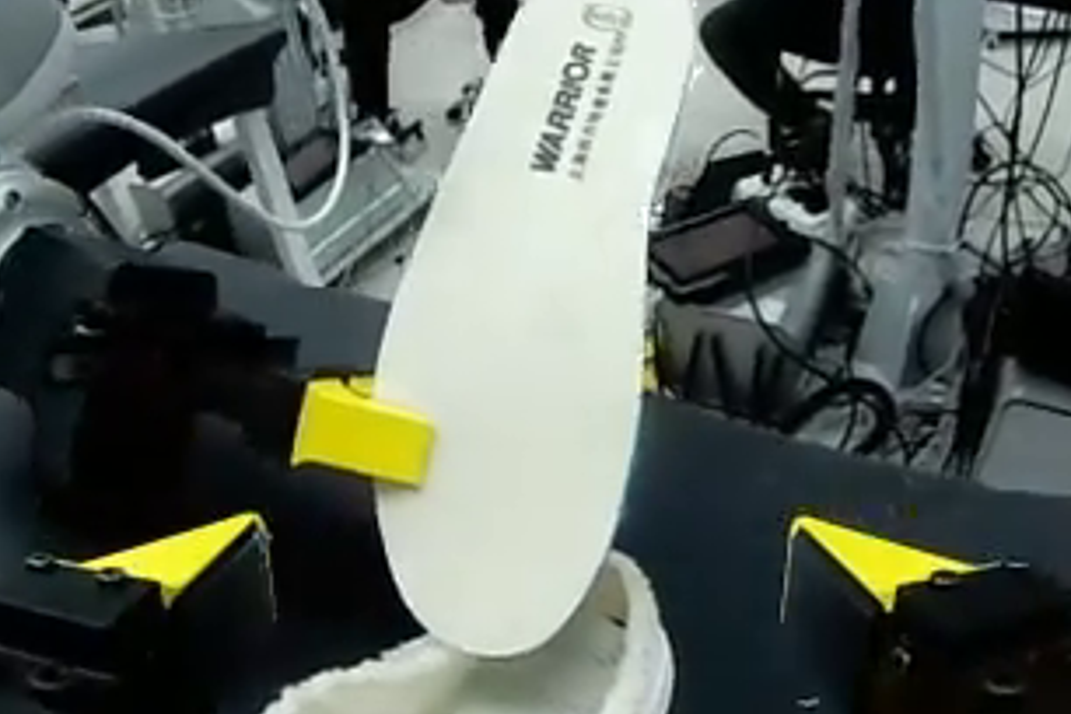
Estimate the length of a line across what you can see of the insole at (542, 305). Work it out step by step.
Real span ≈ 7.5 cm
Opposite edges: (399, 284), (641, 320)
Apparent span = √((641 - 399)² + (320 - 284)²) = 245 px
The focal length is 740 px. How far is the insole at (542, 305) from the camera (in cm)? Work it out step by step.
Distance = focal length × real span / apparent span = 740 × 7.5 / 245 = 22.7 cm
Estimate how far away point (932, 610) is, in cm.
6.5
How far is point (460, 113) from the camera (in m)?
2.729
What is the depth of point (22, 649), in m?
0.061
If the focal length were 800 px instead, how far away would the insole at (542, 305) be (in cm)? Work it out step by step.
Distance = focal length × real span / apparent span = 800 × 7.5 / 245 = 24.5 cm
